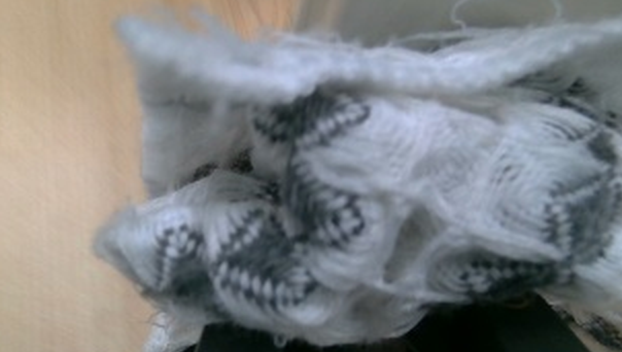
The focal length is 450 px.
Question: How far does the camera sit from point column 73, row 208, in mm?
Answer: Somewhere near 139 mm.

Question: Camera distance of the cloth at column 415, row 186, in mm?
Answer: About 57 mm.

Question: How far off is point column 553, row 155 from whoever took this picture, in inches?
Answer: Roughly 2.4 in.

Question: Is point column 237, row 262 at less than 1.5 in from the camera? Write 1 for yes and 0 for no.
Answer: 0

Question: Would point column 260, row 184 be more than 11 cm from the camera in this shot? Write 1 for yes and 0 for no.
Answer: 0

